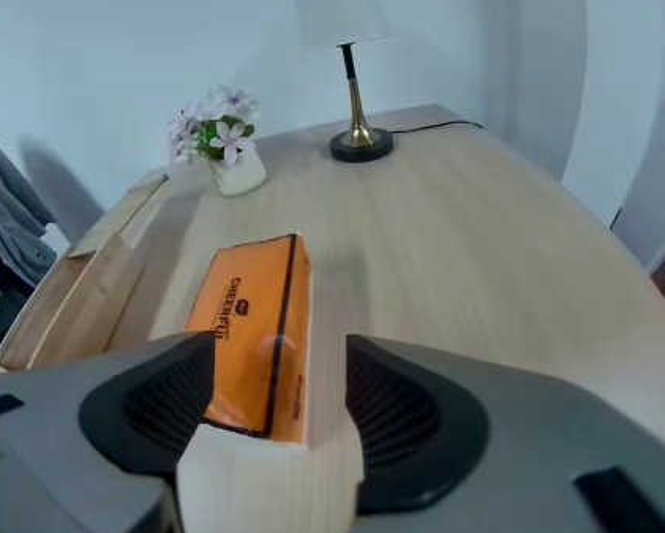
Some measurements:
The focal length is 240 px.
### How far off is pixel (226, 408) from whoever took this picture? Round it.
The z-distance from the camera to pixel (226, 408) is 13cm.

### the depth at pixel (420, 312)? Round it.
Pixel (420, 312) sits 23cm from the camera.

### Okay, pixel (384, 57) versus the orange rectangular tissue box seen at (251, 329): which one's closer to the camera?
From the camera's viewpoint, the closer of pixel (384, 57) and the orange rectangular tissue box seen at (251, 329) is the orange rectangular tissue box seen at (251, 329).

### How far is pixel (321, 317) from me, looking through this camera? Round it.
The camera sees pixel (321, 317) at a depth of 24cm.

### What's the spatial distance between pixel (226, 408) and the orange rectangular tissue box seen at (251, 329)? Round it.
distance from pixel (226, 408) to the orange rectangular tissue box seen at (251, 329) is roughly 5cm

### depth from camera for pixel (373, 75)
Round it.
The z-distance from the camera to pixel (373, 75) is 54cm.

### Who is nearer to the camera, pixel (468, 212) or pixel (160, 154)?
Comparing pixel (468, 212) and pixel (160, 154), the smaller distance from the camera belongs to pixel (468, 212).

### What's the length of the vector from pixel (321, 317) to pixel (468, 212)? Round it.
The segment joining pixel (321, 317) and pixel (468, 212) has a length of 24cm.

